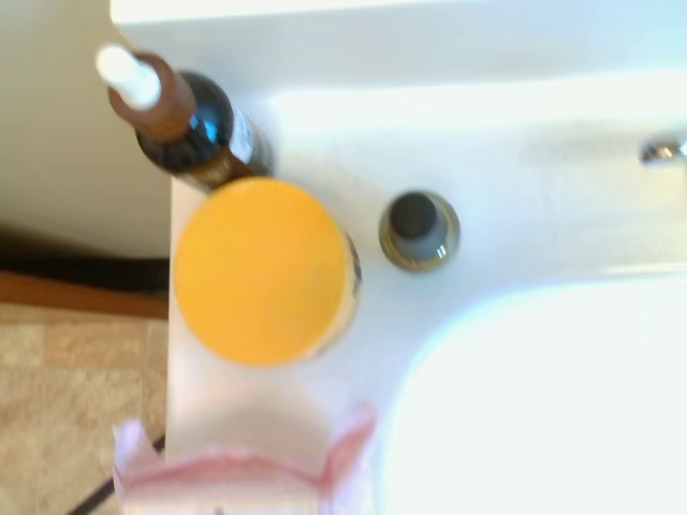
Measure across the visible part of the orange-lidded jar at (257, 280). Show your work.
True span ≈ 6.9 cm
Edge pixels: (194, 335), (331, 216)
Span in the image = √((331 - 194)² + (335 - 216)²) = 181 px
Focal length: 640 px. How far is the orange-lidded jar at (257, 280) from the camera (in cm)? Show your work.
Distance = focal length · true span / span in the image = 640 · 6.9 / 181 = 24.4 cm
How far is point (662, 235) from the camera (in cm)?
27.8
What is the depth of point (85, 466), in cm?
101.2
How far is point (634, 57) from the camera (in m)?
0.272
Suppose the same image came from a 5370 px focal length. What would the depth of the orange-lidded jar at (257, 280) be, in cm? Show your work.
Distance = focal length · true span / span in the image = 5370 · 6.9 / 181 = 204.7 cm
